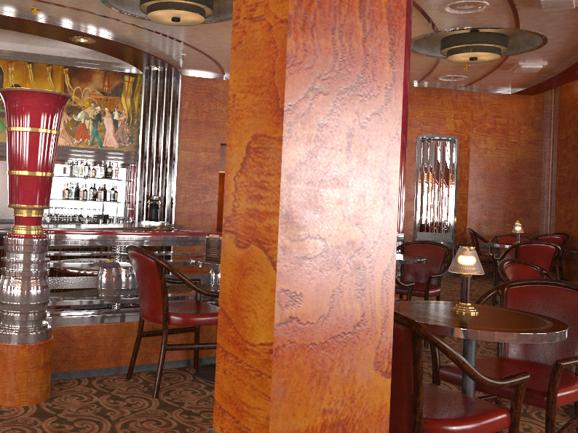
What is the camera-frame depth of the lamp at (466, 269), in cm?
248.3
